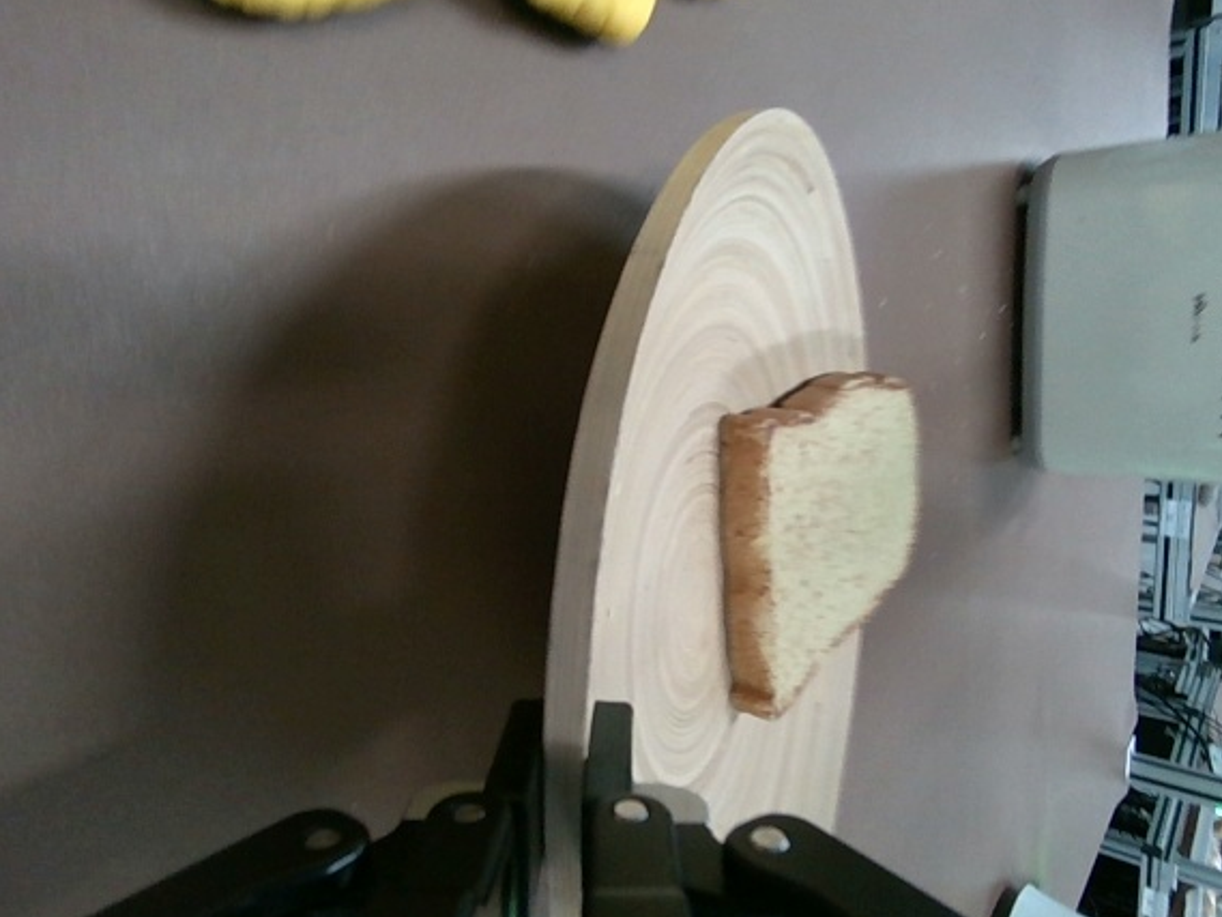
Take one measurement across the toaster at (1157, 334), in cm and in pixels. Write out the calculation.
Actual size ≈ 24.1 cm
Endpoints: (1151, 478), (1166, 139)
Size in the image = sqrt((1166 - 1151)^2 + (478 - 139)^2) = 339 px
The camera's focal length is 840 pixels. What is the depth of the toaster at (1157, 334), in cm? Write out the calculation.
Distance = focal length * actual size / size in the image = 840 * 24.1 / 339 = 59.7 cm
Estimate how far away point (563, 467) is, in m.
0.270
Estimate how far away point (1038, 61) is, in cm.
64.4
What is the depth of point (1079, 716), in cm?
96.0
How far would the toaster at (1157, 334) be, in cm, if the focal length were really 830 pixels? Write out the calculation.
Distance = focal length * actual size / size in the image = 830 * 24.1 / 339 = 59.0 cm
